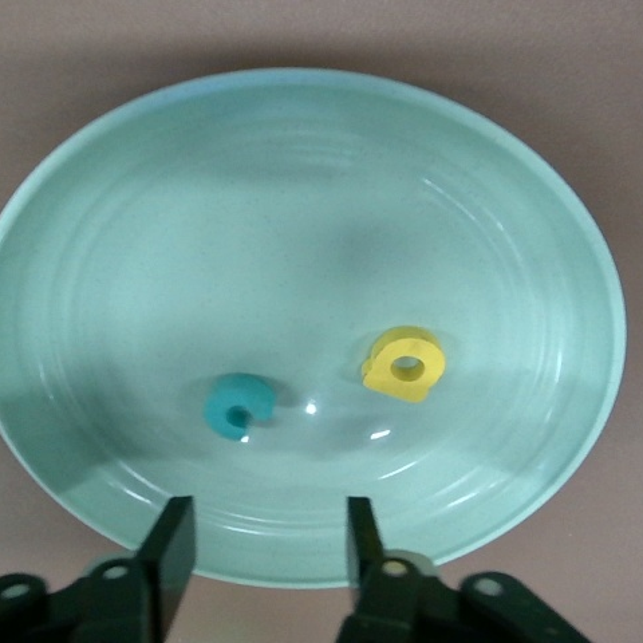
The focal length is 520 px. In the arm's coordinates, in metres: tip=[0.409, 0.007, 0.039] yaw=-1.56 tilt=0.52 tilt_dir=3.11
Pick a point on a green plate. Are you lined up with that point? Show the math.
Green plate: pixel (245, 221)
Spot straight below the gripper: (276, 426)
Offset right in the image ≈ -0.006 m
Offset up in the image ≈ 0.083 m
Image right, in the arm's axes = (cos(yaw), sin(yaw)) = (cos(-1.56), sin(-1.56)) = (0.011, -1.000)
Image up, in the arm's axes = (-sin(yaw), cos(yaw)) = (1.000, 0.011)
Move = offset right × image right + offset up × image up = -0.006 × (0.011, -1.000) + 0.083 × (1.000, 0.011) = (0.083, 0.007) m
New position = tip + move = (0.409, 0.007) + (0.083, 0.007) = (0.492, 0.014) m
Distance to move = √(0.083² + 0.007²) = 0.083 m
Lined up (within 0.02 m)? 0.083 ≥ 0.02, so no
